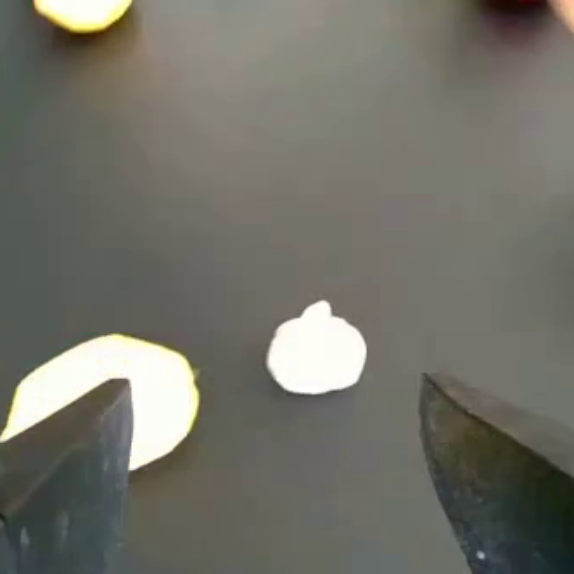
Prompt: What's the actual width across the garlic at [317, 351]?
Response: 3.9 cm

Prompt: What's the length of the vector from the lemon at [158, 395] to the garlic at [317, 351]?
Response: 7.1 cm

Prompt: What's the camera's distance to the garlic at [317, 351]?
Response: 22.6 cm

